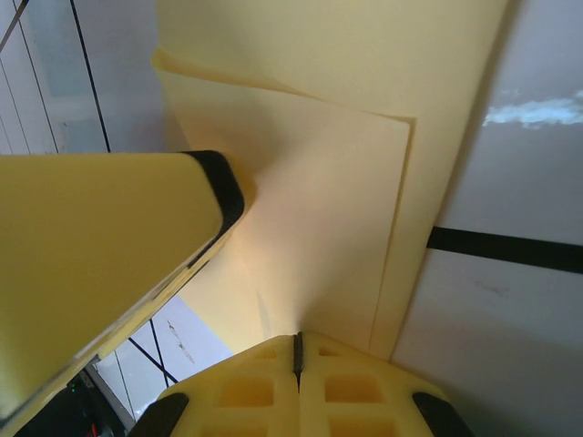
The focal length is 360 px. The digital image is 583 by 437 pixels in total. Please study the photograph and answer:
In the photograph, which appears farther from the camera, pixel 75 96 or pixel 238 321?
pixel 75 96

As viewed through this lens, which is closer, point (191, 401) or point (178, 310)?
point (191, 401)

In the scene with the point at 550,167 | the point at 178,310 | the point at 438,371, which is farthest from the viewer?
the point at 178,310

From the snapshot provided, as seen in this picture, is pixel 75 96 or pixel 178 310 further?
pixel 75 96

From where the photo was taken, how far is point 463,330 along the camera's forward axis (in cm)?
6.2

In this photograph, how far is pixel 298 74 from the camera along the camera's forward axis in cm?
7.2

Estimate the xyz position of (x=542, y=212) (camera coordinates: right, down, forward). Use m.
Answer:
(0.034, -0.001, 0.048)

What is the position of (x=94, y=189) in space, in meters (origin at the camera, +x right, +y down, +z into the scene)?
(-0.029, -0.005, 0.052)

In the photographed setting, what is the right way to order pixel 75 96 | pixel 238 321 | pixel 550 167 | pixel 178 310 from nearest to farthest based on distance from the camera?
pixel 550 167, pixel 238 321, pixel 178 310, pixel 75 96

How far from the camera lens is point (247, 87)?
0.274 ft

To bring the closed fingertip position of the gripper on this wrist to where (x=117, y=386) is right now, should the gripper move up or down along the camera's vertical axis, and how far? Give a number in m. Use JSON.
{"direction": "down", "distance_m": 0.108}

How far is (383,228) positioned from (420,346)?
0.024m

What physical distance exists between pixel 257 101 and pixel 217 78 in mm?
16

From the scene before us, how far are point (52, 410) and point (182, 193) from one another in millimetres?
442

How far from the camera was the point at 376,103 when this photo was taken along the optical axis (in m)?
0.062

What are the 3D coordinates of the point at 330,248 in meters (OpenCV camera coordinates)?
(0.009, 0.006, 0.079)

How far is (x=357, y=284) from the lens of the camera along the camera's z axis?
7.6 cm

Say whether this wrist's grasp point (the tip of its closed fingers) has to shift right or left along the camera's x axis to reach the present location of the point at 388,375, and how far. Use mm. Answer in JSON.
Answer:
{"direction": "right", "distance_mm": 17}

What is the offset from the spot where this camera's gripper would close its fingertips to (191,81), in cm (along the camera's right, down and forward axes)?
(-3.0, -7.3, 0.6)

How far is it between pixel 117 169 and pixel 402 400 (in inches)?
2.33

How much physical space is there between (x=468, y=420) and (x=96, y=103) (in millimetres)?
175

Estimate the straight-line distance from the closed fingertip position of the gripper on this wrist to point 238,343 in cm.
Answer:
3.7

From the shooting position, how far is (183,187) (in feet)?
0.198

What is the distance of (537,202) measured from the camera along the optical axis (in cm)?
4.9

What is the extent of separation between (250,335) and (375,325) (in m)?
0.052

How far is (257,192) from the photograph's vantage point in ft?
0.301

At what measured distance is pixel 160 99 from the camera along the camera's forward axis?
11.5cm
